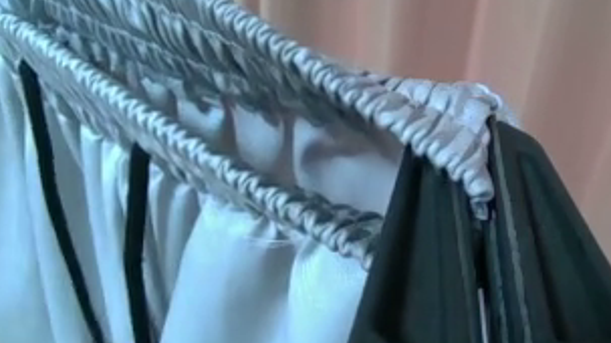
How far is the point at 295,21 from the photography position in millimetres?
864

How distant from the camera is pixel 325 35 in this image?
2.779ft

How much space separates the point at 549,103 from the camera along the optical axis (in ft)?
2.400

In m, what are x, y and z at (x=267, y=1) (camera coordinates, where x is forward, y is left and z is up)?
(0.861, 0.045, 0.221)

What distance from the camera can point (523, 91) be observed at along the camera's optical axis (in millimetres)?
733

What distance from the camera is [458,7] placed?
28.41 inches

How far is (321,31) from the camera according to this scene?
0.848 metres

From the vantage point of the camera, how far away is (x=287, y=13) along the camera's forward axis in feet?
2.812

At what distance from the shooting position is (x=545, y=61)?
0.701 m

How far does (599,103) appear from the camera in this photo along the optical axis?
27.54 inches
